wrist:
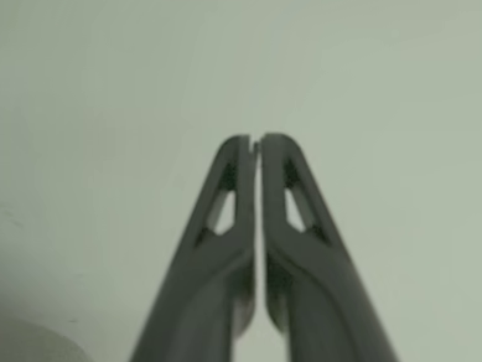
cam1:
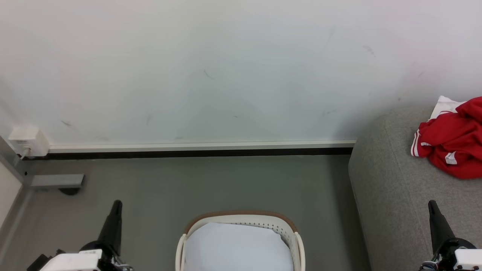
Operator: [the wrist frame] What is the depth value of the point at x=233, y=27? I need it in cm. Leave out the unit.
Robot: 59.5
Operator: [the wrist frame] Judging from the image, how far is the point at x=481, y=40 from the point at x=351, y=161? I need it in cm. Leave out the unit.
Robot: 19.4
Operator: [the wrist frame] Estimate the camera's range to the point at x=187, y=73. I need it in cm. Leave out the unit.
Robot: 62.8
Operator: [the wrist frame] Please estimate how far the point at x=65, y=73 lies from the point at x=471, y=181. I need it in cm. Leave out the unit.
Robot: 47.9
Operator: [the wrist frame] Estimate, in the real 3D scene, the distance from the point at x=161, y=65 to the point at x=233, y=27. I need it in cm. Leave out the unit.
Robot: 8.6
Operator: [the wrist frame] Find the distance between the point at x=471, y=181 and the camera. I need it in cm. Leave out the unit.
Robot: 71.3
